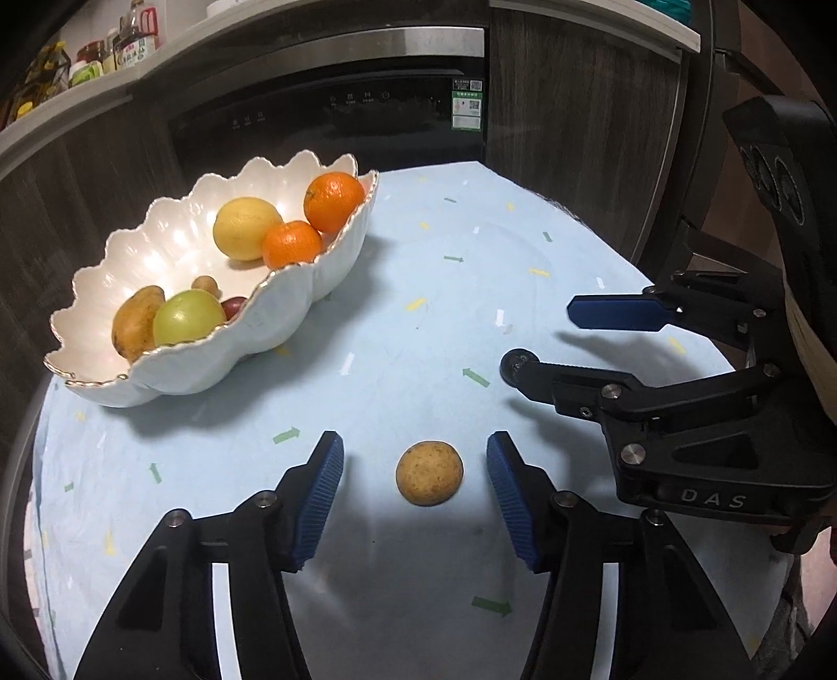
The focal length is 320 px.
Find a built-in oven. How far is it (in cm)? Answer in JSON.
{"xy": [335, 109], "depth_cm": 37.4}
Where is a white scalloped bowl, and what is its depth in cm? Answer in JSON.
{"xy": [293, 309], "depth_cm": 14.2}
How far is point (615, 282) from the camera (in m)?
0.209
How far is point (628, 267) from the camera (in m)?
0.218
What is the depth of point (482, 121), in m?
0.372
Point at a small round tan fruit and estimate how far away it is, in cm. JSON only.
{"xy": [429, 472], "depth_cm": 11.4}
